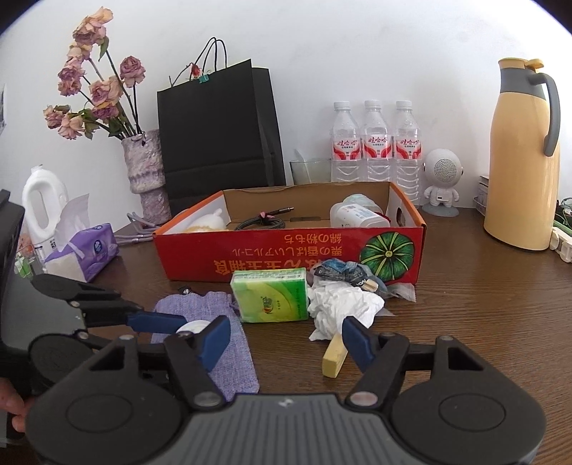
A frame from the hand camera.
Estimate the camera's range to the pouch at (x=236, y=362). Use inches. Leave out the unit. 7.8
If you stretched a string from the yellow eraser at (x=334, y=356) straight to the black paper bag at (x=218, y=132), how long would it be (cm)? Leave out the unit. 46.3
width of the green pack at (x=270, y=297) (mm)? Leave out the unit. 65
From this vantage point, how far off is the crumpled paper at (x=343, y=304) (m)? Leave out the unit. 0.211
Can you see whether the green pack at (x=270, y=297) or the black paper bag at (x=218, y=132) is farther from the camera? black paper bag
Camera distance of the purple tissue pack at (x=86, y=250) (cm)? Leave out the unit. 35.9
